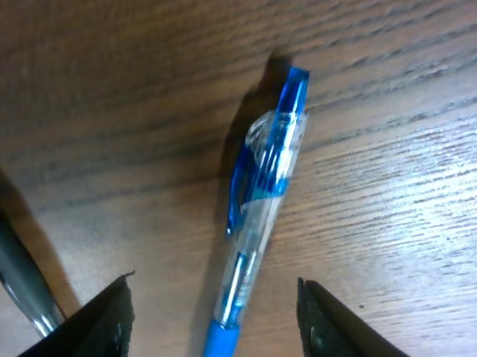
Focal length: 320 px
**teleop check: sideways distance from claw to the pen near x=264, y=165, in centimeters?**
right by 1.3

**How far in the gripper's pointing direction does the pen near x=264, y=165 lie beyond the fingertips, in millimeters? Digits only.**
10

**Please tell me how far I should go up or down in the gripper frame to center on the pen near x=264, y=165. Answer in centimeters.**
up by 3.8

